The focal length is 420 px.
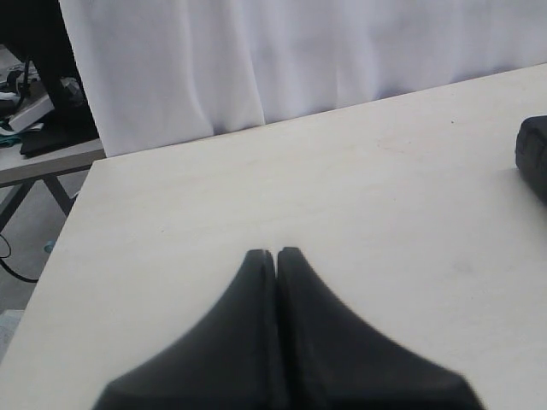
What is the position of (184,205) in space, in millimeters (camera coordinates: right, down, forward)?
(-109, 24, 520)

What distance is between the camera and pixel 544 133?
16.27 inches

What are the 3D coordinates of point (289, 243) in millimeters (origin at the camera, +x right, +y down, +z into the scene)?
(18, 59, 427)

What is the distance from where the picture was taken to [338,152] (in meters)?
0.573

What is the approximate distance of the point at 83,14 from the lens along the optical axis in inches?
21.86

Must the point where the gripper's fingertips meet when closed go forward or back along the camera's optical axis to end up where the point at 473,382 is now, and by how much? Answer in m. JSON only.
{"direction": "forward", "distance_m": 0.159}

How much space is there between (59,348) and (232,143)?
0.374 metres

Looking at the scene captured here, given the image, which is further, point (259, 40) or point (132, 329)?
point (259, 40)

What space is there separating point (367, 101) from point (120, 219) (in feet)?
1.412

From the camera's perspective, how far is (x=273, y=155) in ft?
1.954

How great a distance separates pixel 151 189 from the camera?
0.568m

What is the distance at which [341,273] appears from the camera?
14.97 inches

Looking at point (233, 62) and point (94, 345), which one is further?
point (233, 62)

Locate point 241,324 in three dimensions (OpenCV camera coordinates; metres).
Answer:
(-0.006, 0.025, 0.076)

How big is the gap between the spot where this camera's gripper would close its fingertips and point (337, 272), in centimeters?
27.3

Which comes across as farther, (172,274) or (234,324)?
(172,274)

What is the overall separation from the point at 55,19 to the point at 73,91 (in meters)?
0.121

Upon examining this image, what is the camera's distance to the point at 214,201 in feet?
1.700

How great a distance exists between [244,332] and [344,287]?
1.008ft

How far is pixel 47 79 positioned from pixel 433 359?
2.333 ft

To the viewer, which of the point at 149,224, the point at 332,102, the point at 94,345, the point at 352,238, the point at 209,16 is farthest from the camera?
the point at 332,102

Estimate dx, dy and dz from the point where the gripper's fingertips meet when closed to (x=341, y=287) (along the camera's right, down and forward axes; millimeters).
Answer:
(59, 56, 247)

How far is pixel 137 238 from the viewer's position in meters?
0.476

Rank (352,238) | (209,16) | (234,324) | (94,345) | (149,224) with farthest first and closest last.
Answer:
(209,16), (149,224), (352,238), (94,345), (234,324)

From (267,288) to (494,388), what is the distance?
10.04 inches

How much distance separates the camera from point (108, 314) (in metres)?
0.384

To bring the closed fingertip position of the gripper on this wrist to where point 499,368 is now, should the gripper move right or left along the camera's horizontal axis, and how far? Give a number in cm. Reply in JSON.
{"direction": "right", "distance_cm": 15.0}
